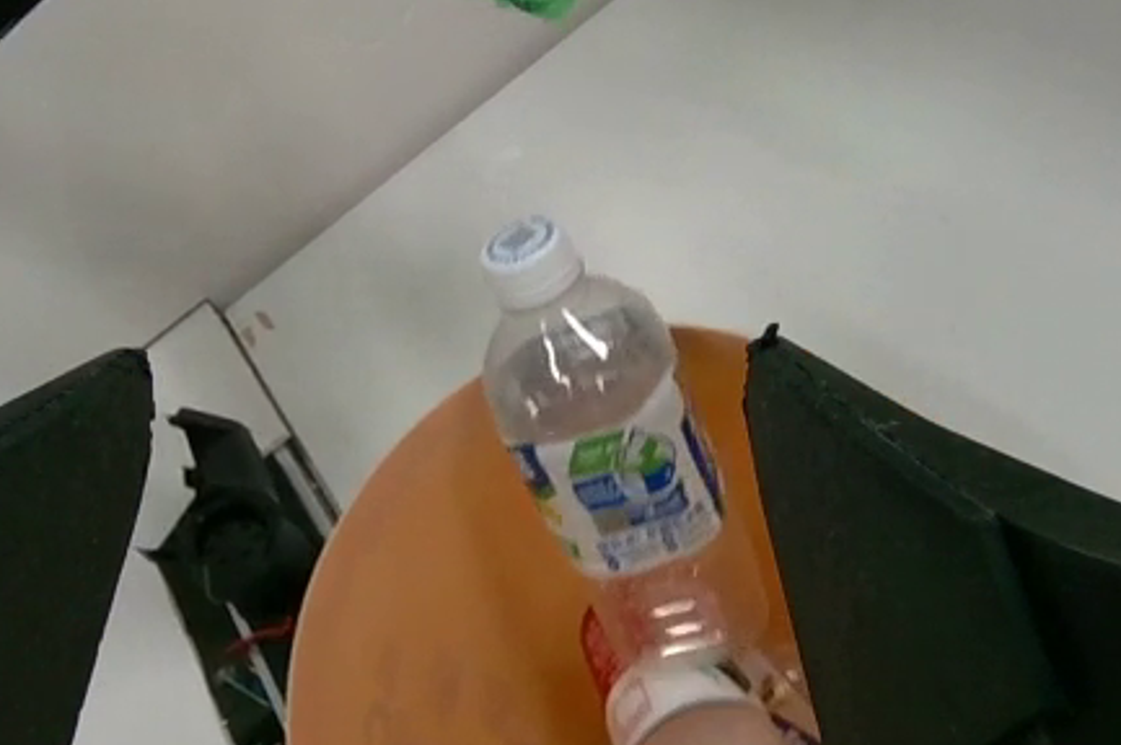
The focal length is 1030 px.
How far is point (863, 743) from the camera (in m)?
0.104
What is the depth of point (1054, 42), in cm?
70.0
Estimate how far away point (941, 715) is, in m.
0.086
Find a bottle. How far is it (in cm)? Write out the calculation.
Pixel: (614, 459)
Edge pixels: (523, 477), (690, 414)
Apparent size = sqrt((690 - 523)^2 + (477 - 414)^2) = 178 px
Actual size: about 6.3 cm
Distance = focal length * actual size / apparent size = 1030 * 6.3 / 178 = 36.5 cm
